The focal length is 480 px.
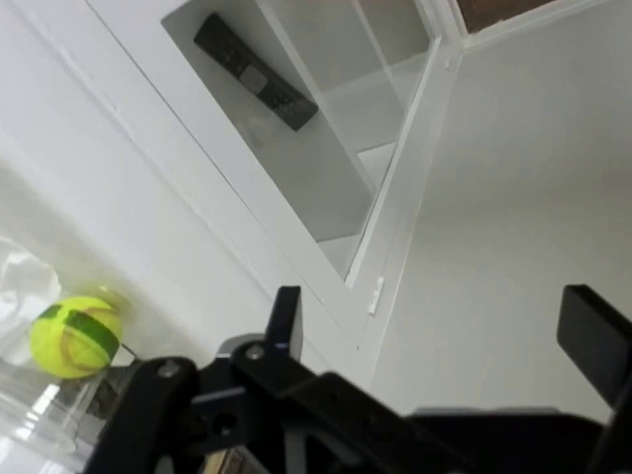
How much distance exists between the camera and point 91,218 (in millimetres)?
250

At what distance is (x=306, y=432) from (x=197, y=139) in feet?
0.796

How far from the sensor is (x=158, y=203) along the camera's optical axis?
278mm

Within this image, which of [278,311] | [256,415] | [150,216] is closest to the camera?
[256,415]

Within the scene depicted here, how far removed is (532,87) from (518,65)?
74 millimetres

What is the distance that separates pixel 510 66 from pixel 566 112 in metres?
0.171

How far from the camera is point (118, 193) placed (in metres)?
0.260

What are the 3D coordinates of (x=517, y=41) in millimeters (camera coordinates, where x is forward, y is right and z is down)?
(762, 324, -314)

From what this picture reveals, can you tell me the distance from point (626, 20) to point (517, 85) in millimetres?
162

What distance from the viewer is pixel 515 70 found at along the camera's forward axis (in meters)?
0.715

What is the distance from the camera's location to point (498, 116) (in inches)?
26.05

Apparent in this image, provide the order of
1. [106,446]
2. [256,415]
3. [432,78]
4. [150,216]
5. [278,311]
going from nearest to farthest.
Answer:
1. [106,446]
2. [256,415]
3. [278,311]
4. [150,216]
5. [432,78]

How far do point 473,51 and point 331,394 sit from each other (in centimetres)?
84.8

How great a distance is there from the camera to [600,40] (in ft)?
2.129

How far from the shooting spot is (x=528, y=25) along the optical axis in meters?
0.785

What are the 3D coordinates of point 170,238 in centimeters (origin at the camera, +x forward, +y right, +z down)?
(28.3, -8.3, 0.1)

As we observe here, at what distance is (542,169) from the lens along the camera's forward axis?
551mm

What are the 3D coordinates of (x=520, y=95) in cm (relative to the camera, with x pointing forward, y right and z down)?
(66.7, 28.8, -20.0)

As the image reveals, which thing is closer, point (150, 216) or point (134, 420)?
point (134, 420)

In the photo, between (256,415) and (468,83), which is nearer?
(256,415)

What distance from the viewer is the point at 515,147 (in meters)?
0.602

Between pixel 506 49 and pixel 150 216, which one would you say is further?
pixel 506 49

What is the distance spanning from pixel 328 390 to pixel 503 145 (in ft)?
1.950
